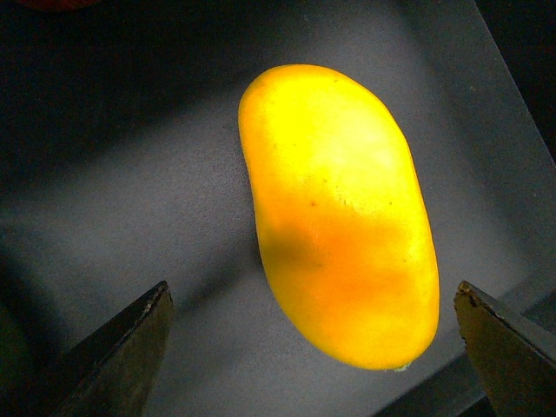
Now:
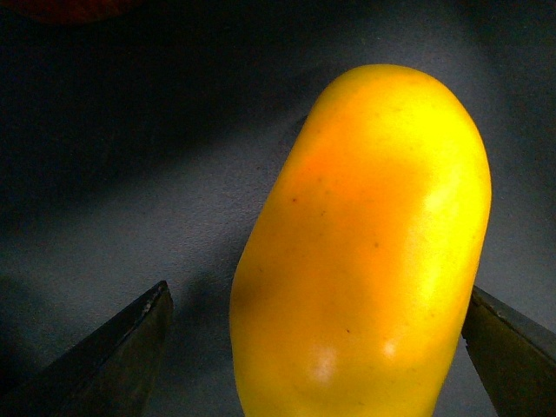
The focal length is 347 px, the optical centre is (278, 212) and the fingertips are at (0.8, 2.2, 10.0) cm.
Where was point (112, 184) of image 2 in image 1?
[103, 145]
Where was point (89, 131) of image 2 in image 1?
[81, 104]
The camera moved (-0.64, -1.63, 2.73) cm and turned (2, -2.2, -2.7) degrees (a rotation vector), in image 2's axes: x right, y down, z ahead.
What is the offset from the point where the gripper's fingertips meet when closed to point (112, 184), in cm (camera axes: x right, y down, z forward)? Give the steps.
In image 1: (103, 145)
Lens distortion: small
Corrected for the turn = (103, 145) rotated by (-2, 2.2, 2.7) degrees = (123, 151)
Disparity in y = 151 - 184 = -33 px
Pixels from centre = 151 - 212 = -61 px
Depth = (focal length × move down - pixels from centre × move ahead) / disparity = (347 × (-1.63) - (-61) × 2.73) / (-33) = (-565.61 - (-166.53)) / (-33) = -399.08 / (-33) = 12.1 cm
Right of the camera = (x - centre x) × depth / focal length = (112 - 278) × 12.1 / 347 = -5.8 cm
Down from the camera = (y - centre y) × depth / focal length = (184 - 212) × 12.1 / 347 = -1.0 cm
From the fingertips = (right, down, depth) - fingertips = (-5.8, -1.0, 12.1) - (0.8, 2.2, 10.0) = (-6.6, -3.2, 2.1) cm
If I closed now, would that point be between the fingertips? no
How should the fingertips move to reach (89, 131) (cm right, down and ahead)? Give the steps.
In image 1: (81, 104)
Lens distortion: small, but the point shifts too little to triangulate reliably
Estimated depth ≈ 12.5 cm
Right of the camera = (x - centre x) × depth / focal length = (89 - 278) × 12.5 / 347 = -6.8 cm
Down from the camera = (y - centre y) × depth / focal length = (131 - 212) × 12.5 / 347 = -2.9 cm
From the fingertips = (right, down, depth) - fingertips = (-6.8, -2.9, 12.5) - (0.8, 2.2, 10.0) = (-7.6, -5.1, 2.5) cm
If I closed now, would that point be between the fingertips? no
